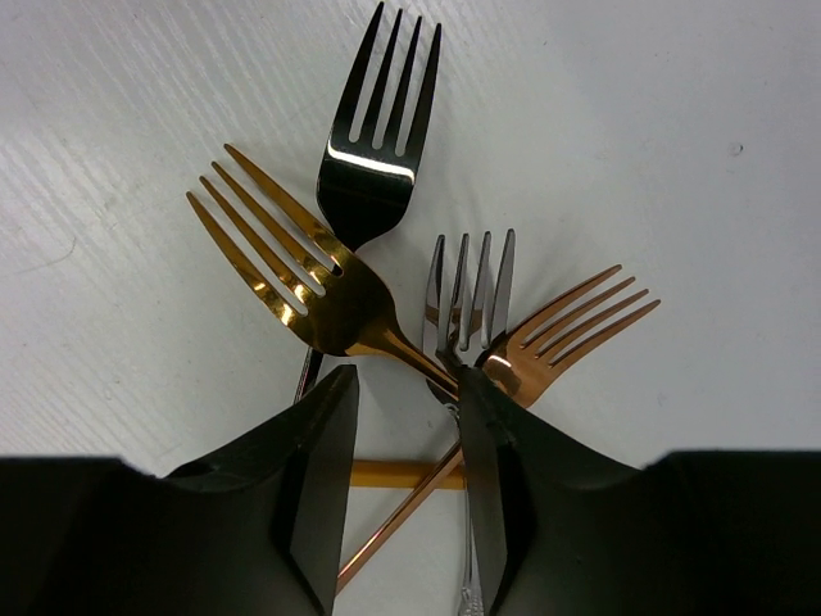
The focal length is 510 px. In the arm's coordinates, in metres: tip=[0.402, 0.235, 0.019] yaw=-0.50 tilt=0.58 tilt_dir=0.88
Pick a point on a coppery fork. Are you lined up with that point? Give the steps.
Coppery fork: at (565, 331)
Where the gripper would land: (401, 360)
Gap right in the picture ≈ 0.053 m
Gap up in the picture ≈ 0.008 m
Picture right, in the arm's axes = (cos(yaw), sin(yaw)) = (cos(-0.50), sin(-0.50)) = (0.878, -0.479)
Picture up, in the arm's axes = (-sin(yaw), cos(yaw)) = (0.479, 0.878)
Move = gap right * picture right + gap up * picture up = 0.053 * (0.878, -0.479) + 0.008 * (0.479, 0.878) = (0.050, -0.018) m
New position = tip + move = (0.402, 0.235) + (0.050, -0.018) = (0.452, 0.217) m
Distance to move = sqrt(0.050^2 + (-0.018)^2) = 0.053 m
Lined up (within 0.02 m)? 0.053 >= 0.02, so no
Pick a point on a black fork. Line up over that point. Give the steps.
Black fork: at (373, 146)
Where the gripper would land: (401, 360)
Gap right in the picture ≈ -0.008 m
Gap up in the picture ≈ 0.065 m
Picture right, in the arm's axes = (cos(yaw), sin(yaw)) = (cos(-0.50), sin(-0.50)) = (0.878, -0.479)
Picture up, in the arm's axes = (-sin(yaw), cos(yaw)) = (0.479, 0.878)
Move = gap right * picture right + gap up * picture up = -0.008 * (0.878, -0.479) + 0.065 * (0.479, 0.878) = (0.024, 0.061) m
New position = tip + move = (0.402, 0.235) + (0.024, 0.061) = (0.426, 0.296) m
Distance to move = sqrt(0.024^2 + 0.061^2) = 0.066 m
Lined up to begin with (within 0.02 m)? 0.066 >= 0.02, so no
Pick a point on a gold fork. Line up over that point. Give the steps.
Gold fork: at (348, 304)
Where the gripper would land: (401, 360)
Gap right in the picture ≈ -0.016 m
Gap up in the picture ≈ 0.024 m
Picture right, in the arm's axes = (cos(yaw), sin(yaw)) = (cos(-0.50), sin(-0.50)) = (0.878, -0.479)
Picture up, in the arm's axes = (-sin(yaw), cos(yaw)) = (0.479, 0.878)
Move = gap right * picture right + gap up * picture up = -0.016 * (0.878, -0.479) + 0.024 * (0.479, 0.878) = (-0.003, 0.029) m
New position = tip + move = (0.402, 0.235) + (-0.003, 0.029) = (0.399, 0.264) m
Distance to move = sqrt((-0.003)^2 + 0.029^2) = 0.029 m
Lined up to begin with (within 0.02 m)? 0.029 >= 0.02, so no
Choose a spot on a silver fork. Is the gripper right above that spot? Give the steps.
Silver fork: at (503, 290)
Where the gripper would land: (401, 360)
Gap right in the picture ≈ 0.031 m
Gap up in the picture ≈ 0.023 m
Picture right, in the arm's axes = (cos(yaw), sin(yaw)) = (cos(-0.50), sin(-0.50)) = (0.878, -0.479)
Picture up, in the arm's axes = (-sin(yaw), cos(yaw)) = (0.479, 0.878)
Move = gap right * picture right + gap up * picture up = 0.031 * (0.878, -0.479) + 0.023 * (0.479, 0.878) = (0.038, 0.005) m
New position = tip + move = (0.402, 0.235) + (0.038, 0.005) = (0.440, 0.240) m
Distance to move = sqrt(0.038^2 + 0.005^2) = 0.038 m
Lined up (within 0.02 m)? 0.038 >= 0.02, so no
